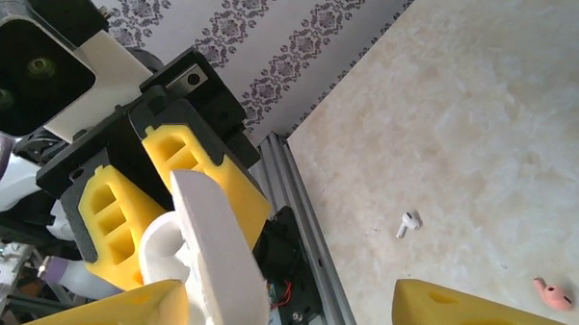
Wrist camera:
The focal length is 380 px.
Which half, top or bottom, does the white earbud near (x=407, y=224) occupy after the frame is given a three-quarter turn clockwise?
Answer:
top
Which of the lid near (x=221, y=276) or the white earbud near (x=407, y=224) could a straight wire from the camera reach only using the longer length?
Answer:
the white earbud
To close the sideways distance to the white earbud near (x=407, y=224), should the arm shift right or left as seen by the wrist camera?
Answer:
right
A gripper starting at the camera moves straight at a fixed speed. Which of the white earbud near (x=407, y=224) or the lid near (x=221, y=276) takes more time to reach?
Answer:
the white earbud
